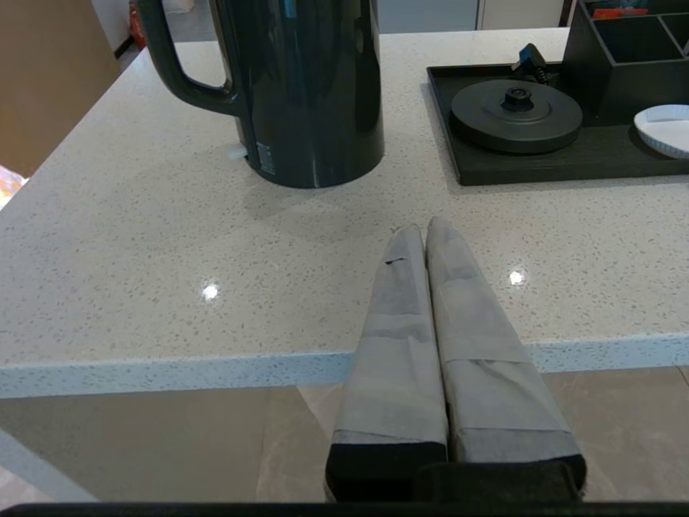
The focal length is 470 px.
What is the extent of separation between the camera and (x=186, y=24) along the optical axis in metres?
3.046

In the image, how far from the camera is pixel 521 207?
0.407 metres

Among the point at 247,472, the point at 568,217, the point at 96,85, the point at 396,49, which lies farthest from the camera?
the point at 96,85

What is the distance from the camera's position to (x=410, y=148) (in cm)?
48.6

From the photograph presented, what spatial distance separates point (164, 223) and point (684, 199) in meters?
0.469

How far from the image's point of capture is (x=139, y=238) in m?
0.413

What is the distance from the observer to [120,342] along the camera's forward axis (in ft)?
1.093

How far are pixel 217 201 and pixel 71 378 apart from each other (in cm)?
18.8

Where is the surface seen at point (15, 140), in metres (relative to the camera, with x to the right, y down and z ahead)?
(-1.104, -0.398, 1.649)

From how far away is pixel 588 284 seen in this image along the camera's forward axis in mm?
337

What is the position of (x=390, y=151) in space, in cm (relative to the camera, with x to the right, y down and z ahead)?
(4.9, -11.2, 48.5)

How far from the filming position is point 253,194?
1.463 ft

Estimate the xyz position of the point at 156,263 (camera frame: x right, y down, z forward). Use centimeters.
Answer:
(-15.1, 0.4, 38.8)

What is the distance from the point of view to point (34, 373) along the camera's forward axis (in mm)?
332

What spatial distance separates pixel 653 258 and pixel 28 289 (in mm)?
493

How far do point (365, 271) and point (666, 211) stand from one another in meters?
0.274

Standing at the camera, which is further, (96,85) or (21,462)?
(96,85)

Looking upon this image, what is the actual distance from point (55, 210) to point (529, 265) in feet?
1.394

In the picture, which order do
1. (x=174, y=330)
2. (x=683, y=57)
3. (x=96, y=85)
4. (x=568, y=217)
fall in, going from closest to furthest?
(x=174, y=330) < (x=568, y=217) < (x=683, y=57) < (x=96, y=85)

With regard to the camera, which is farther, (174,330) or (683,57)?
(683,57)

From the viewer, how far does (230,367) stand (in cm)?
32.1

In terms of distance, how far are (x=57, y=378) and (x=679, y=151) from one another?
558 millimetres

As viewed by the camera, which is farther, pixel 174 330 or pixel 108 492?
pixel 108 492
